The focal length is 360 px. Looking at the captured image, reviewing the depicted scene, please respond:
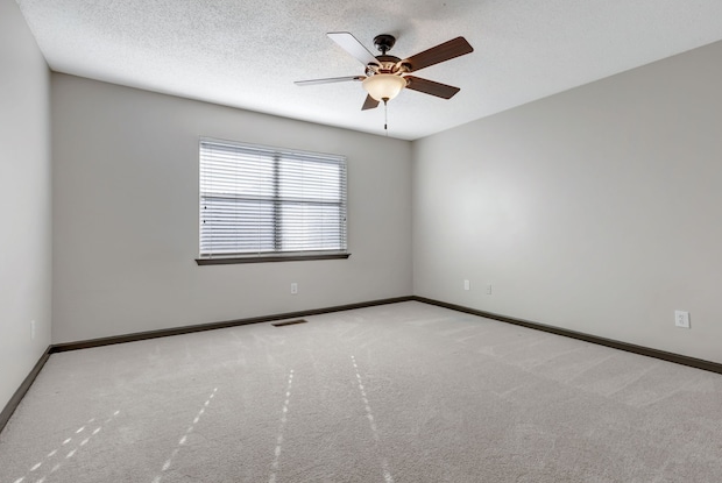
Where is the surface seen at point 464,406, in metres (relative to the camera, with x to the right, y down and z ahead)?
(0.60, 0.96, 2.07)

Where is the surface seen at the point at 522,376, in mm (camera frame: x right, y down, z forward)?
(1134, 951, 2522)

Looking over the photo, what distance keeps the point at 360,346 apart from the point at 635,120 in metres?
3.05

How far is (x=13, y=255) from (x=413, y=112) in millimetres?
3639

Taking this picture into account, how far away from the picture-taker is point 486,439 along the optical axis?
5.71ft

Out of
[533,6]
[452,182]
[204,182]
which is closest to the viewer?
[533,6]

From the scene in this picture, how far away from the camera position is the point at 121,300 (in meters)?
3.31

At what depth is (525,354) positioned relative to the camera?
2.99 metres

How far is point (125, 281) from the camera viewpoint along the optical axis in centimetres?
333

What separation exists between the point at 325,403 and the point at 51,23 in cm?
305

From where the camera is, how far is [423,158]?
5.19 meters

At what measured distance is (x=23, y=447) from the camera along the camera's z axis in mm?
1648

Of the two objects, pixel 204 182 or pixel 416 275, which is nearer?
pixel 204 182

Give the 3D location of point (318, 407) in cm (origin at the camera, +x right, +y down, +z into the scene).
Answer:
(-25, 96, 205)

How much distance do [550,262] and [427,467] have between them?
9.21ft

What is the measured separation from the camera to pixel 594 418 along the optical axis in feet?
6.37

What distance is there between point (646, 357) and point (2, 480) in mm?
4051

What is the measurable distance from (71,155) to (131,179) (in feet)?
1.56

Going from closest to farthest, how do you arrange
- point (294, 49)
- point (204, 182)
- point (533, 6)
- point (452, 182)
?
point (533, 6) → point (294, 49) → point (204, 182) → point (452, 182)

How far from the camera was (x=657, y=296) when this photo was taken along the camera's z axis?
293 cm

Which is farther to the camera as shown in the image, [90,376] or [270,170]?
[270,170]

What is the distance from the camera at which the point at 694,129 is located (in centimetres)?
272

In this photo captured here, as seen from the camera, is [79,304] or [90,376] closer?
[90,376]
